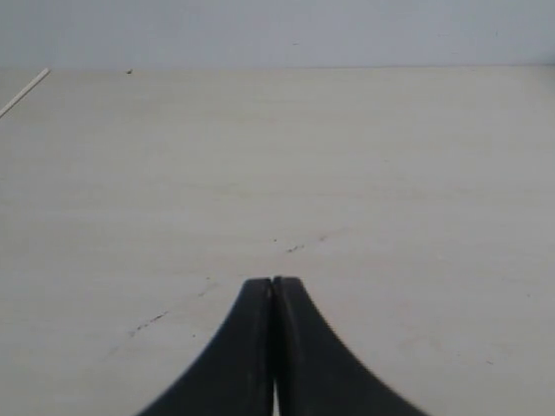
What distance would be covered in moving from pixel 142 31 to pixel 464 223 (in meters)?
0.461

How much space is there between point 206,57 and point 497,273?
0.454 m

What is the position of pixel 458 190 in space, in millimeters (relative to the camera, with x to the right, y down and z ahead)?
(157, -16, 432)

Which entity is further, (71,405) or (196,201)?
(196,201)

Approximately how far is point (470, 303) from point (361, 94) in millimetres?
323

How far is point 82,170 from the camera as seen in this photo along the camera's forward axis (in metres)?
0.475

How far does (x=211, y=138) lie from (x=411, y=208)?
222 millimetres

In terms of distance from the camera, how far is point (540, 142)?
491 millimetres

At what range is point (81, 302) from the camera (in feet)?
1.127

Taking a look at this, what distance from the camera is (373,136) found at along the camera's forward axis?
0.508 metres

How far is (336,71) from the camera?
0.642 meters

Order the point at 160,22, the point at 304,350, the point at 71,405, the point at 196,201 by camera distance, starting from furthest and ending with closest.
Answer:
the point at 160,22 > the point at 196,201 > the point at 71,405 > the point at 304,350

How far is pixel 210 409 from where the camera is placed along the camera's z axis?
0.219ft

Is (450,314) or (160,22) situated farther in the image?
(160,22)

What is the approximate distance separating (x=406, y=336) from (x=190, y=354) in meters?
0.135

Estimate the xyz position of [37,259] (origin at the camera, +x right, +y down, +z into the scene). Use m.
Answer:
(-0.184, 0.040, 0.379)

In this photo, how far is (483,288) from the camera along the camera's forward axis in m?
0.343

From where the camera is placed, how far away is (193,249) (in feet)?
1.254

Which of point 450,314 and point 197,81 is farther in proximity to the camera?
point 197,81

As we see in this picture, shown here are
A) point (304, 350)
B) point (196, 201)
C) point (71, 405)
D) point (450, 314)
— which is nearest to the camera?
point (304, 350)

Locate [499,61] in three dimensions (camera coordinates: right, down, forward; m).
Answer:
(0.284, -0.188, 0.633)

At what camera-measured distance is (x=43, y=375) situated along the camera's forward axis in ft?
0.985

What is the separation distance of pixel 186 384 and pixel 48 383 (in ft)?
0.869
